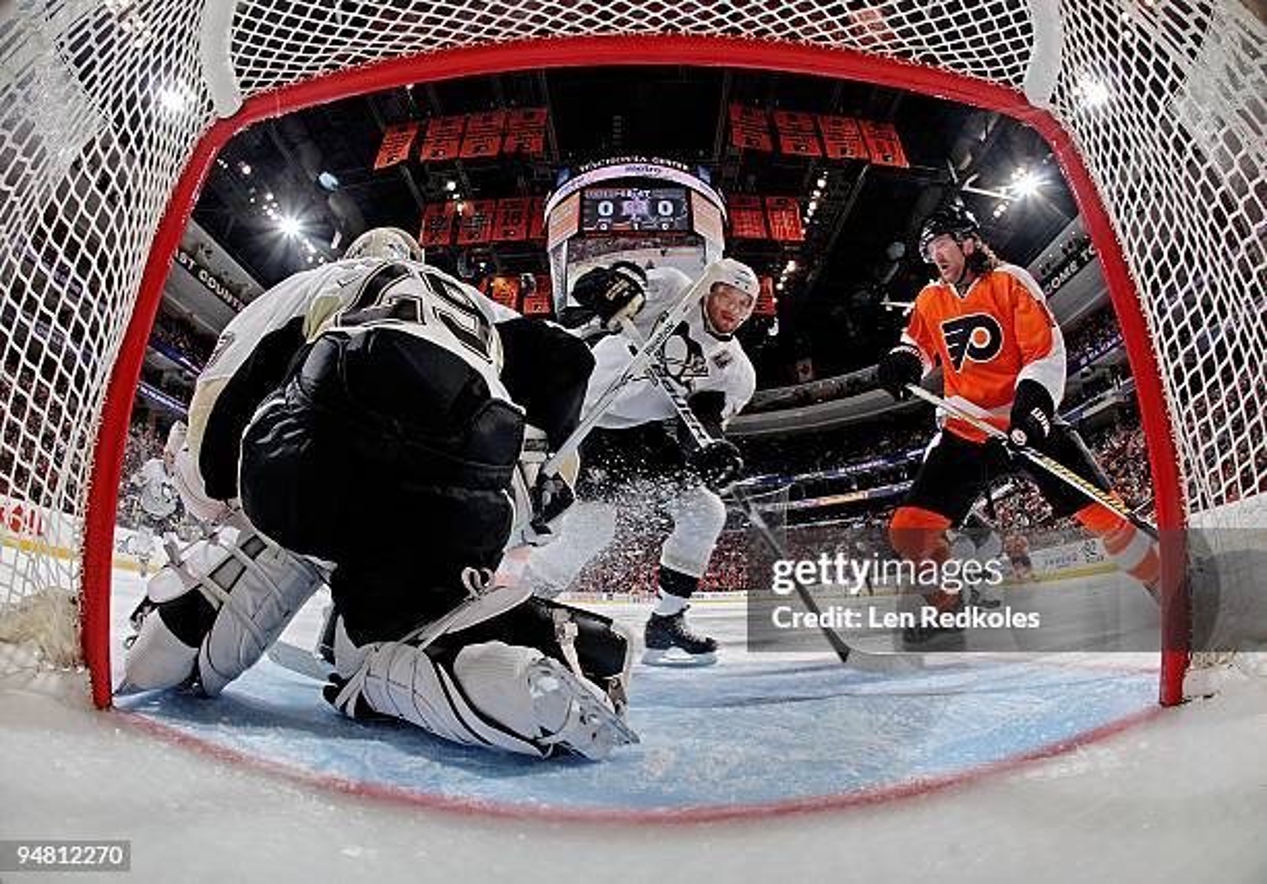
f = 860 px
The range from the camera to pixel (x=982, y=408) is 3643mm.
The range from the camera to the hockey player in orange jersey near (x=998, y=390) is 3649mm.
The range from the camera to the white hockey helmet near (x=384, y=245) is 2368mm.
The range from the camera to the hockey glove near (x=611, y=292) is 3088mm.
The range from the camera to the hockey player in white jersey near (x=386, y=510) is 1753mm.
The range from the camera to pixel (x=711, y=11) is 2131mm.
